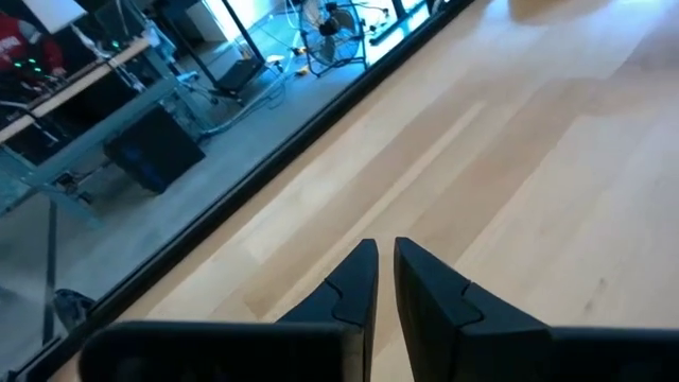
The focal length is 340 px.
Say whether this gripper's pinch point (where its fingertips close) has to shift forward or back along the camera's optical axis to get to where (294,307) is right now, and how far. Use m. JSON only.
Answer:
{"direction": "back", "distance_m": 0.047}

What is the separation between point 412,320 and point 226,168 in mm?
2855

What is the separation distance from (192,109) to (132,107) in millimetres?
611

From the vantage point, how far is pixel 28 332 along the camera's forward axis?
7.172 ft

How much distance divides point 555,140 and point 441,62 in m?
0.21

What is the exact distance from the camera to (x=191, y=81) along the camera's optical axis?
145.52 inches

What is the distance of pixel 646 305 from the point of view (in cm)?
17.4

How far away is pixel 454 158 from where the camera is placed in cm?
30.7

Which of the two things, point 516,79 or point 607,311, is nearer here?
point 607,311

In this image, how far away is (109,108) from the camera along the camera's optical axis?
111.05 inches

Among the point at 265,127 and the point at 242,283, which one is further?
the point at 265,127

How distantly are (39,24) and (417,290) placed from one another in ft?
11.60

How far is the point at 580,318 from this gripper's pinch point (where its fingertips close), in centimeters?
14.7

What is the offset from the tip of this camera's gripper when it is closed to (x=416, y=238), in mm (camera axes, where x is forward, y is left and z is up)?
(156, -47, -15)

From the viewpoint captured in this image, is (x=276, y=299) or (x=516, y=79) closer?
(x=276, y=299)

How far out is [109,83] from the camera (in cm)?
277.2

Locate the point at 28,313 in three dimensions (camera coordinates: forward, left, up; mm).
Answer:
(2351, 2173, -821)

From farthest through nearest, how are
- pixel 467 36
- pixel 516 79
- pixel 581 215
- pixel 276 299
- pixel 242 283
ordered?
pixel 467 36 > pixel 516 79 > pixel 242 283 > pixel 276 299 > pixel 581 215

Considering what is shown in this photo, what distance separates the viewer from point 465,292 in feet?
0.23

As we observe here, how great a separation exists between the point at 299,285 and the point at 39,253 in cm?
383.6

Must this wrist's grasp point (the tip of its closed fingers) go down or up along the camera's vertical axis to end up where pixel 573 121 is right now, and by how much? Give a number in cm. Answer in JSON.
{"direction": "up", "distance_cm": 7.8}

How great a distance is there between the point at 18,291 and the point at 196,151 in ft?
5.65

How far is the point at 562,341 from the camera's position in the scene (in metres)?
0.03

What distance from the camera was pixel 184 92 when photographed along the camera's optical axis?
10.700 ft

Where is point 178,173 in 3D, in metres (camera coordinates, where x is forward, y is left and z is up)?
(2.936, 1.407, 0.182)

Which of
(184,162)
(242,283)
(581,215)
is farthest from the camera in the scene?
(184,162)

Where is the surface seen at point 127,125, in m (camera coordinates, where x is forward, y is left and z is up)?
(2.714, 1.712, 0.549)
